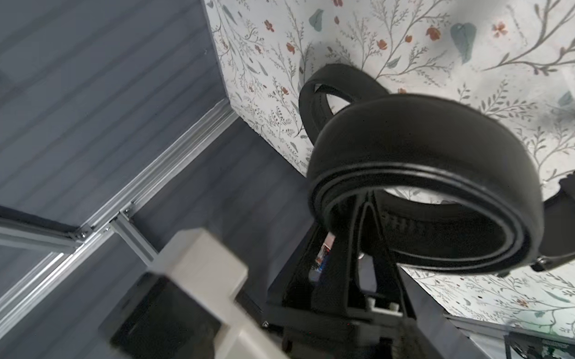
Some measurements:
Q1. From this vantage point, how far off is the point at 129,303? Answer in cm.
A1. 11.6 cm

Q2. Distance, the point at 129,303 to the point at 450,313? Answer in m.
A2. 0.757 m

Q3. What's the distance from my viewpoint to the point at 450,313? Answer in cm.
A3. 69.0 cm

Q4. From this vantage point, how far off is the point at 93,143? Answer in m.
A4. 0.581 m

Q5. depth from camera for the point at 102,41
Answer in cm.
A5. 45.9 cm

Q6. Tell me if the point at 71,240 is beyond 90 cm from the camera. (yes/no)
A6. no

